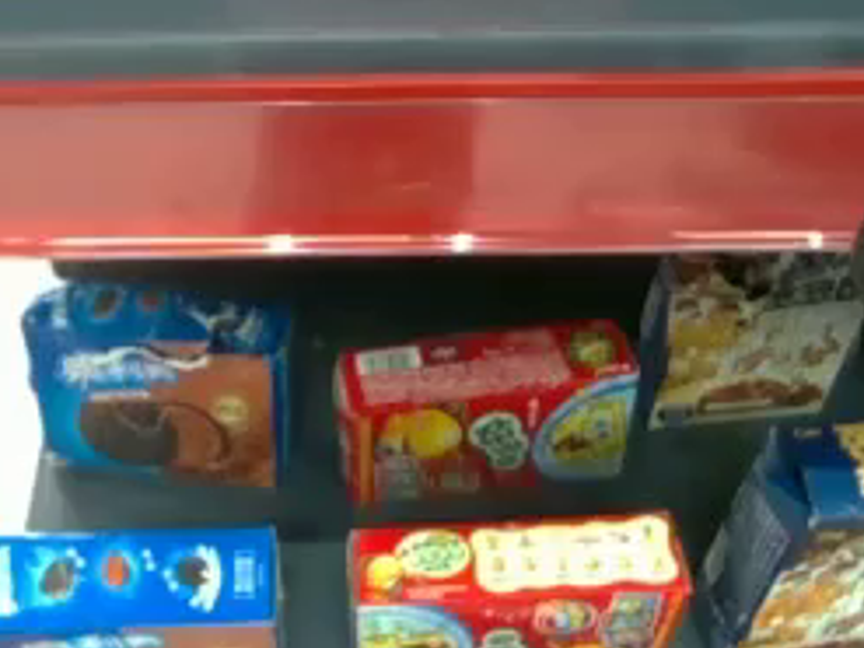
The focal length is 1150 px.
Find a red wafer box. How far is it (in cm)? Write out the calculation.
Pixel: (494, 597)
Edge pixels: (356, 610), (691, 590)
Size in the image = sqrt((691 - 356)^2 + (610 - 590)^2) = 336 px
Physical size: about 15.3 cm
Distance from the camera = focal length * physical size / size in the image = 1150 * 15.3 / 336 = 52.4 cm
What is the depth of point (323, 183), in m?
0.260
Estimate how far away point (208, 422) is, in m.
0.620
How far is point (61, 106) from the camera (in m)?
0.254
